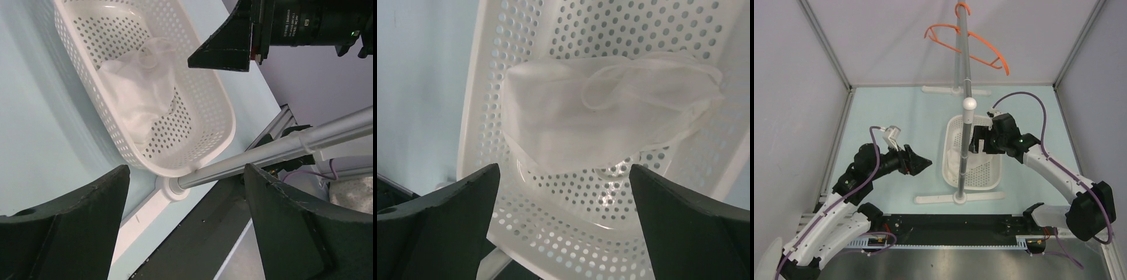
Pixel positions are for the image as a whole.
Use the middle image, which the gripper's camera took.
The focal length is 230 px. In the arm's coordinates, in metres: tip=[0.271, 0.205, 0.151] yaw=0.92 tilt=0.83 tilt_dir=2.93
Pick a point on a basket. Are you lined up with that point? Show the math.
Basket: pixel (487, 70)
Spot straight below the gripper: (600, 147)
Error right in the picture ~ -0.113 m
Error up in the picture ~ 0.076 m
Picture right, in the arm's axes = (cos(yaw), sin(yaw)) = (cos(0.92), sin(0.92)) = (0.606, 0.796)
Picture up, in the arm's axes = (-sin(yaw), cos(yaw)) = (-0.796, 0.606)
Move = error right * picture right + error up * picture up = -0.113 * (0.606, 0.796) + 0.076 * (-0.796, 0.606) = (-0.129, -0.044) m
Target = tip + move = (0.271, 0.205) + (-0.129, -0.044) = (0.142, 0.161) m
Length of the move = sqrt((-0.129)**2 + (-0.044)**2) = 0.136 m
Lined up (within 0.02 m)? 0.136 >= 0.02, so no
